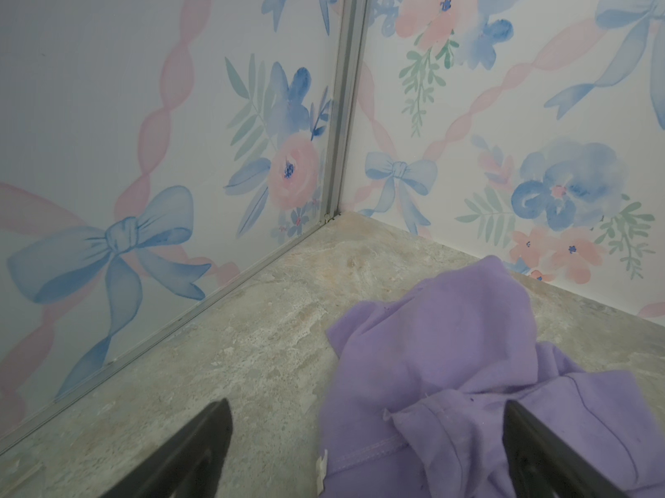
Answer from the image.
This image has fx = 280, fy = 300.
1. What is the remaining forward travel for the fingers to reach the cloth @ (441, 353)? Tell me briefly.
The cloth @ (441, 353) is 7.7 cm ahead.
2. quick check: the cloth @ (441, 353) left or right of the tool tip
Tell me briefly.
Pretty sure it's right.
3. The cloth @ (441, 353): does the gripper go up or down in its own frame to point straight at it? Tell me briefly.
The gripper should go down.
